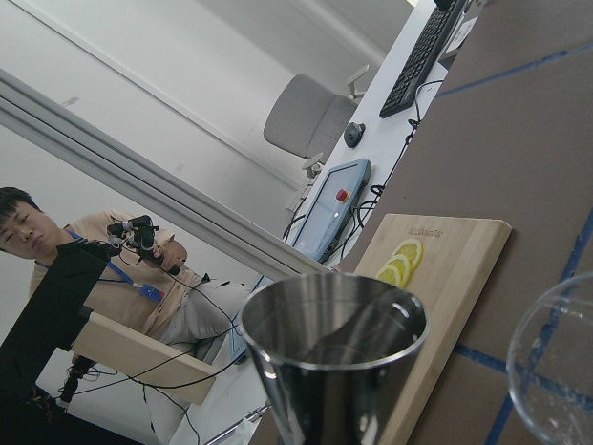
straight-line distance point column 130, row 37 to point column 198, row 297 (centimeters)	166
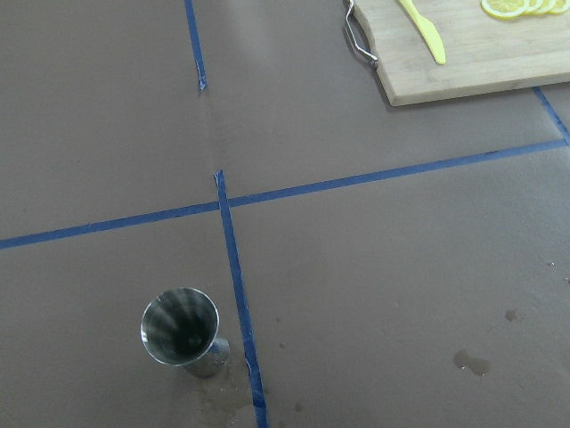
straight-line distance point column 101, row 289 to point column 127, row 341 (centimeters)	6
